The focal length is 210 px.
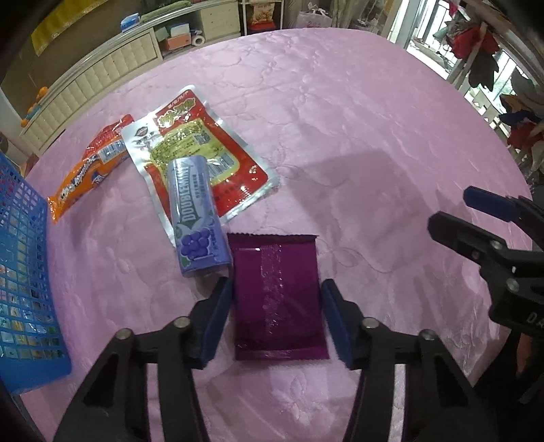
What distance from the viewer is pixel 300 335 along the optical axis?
104 millimetres

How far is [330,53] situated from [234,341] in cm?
38.2

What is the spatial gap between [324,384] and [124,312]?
14.6 cm

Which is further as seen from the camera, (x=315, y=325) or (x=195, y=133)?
(x=195, y=133)

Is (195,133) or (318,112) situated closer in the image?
(195,133)

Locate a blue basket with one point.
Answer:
(23, 282)

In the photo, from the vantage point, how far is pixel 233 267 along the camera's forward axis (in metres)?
0.119

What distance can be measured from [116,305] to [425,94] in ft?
1.507

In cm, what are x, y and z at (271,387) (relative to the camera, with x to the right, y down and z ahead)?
(-0.3, 9.8, 10.2)

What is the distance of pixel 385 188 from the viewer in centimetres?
14.9

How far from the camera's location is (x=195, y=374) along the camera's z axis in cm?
10.3

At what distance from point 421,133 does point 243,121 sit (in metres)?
0.196

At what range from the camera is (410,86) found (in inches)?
8.58

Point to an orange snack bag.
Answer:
(92, 166)

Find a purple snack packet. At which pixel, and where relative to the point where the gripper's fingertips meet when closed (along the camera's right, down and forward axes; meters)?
[277, 296], offset (0.002, 0.003, -0.019)

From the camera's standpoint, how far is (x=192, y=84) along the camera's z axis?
0.195 meters

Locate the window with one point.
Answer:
(502, 74)

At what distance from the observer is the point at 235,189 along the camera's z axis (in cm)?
14.3

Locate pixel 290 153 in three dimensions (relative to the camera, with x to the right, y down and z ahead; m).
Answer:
(0.012, -0.059, 0.157)

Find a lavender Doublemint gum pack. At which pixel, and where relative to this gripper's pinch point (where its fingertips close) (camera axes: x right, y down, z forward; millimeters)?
(196, 217), offset (-45, -41, -16)

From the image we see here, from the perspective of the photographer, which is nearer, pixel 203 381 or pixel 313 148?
pixel 203 381

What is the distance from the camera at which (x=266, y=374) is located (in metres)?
0.105
